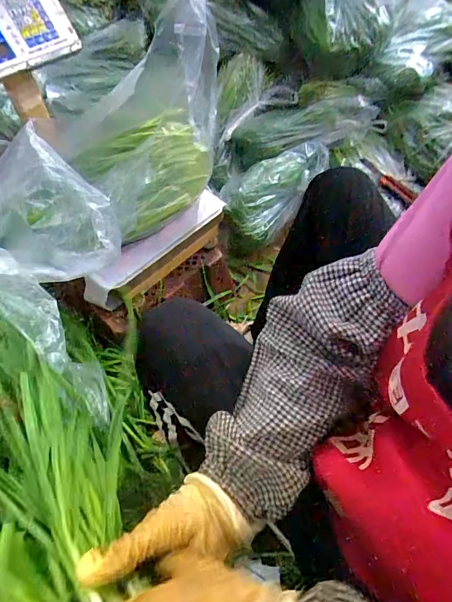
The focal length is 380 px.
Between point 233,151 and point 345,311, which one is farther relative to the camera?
point 233,151

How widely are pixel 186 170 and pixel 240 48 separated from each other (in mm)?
488

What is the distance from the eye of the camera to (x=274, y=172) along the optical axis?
38.39 inches

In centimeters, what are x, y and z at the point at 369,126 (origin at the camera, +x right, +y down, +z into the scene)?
(38.8, -47.2, 99.0)

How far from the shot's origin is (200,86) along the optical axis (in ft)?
2.055

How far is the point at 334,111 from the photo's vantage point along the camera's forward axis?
3.193 ft

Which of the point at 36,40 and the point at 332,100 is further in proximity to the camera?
the point at 332,100

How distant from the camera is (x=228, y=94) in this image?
1.059 metres

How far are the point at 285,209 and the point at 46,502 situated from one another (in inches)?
34.69

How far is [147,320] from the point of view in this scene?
0.802 meters

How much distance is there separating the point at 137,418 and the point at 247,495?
0.464 metres

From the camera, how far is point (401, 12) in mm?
980

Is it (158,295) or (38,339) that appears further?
(158,295)

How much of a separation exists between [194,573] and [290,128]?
1.009m

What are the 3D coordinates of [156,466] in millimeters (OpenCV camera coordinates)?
(-119, 282, 663)

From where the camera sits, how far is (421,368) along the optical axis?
23.8 cm

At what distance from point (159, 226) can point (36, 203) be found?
1.015ft

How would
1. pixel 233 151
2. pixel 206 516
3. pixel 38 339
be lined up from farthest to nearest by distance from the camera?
pixel 233 151, pixel 38 339, pixel 206 516

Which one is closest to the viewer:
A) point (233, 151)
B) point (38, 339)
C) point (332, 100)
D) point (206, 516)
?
point (206, 516)

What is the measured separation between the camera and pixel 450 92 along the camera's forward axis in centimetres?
83.0

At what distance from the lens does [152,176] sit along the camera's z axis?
695mm

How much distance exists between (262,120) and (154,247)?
580mm

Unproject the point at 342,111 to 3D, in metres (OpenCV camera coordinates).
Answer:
(0.309, -0.505, 0.974)
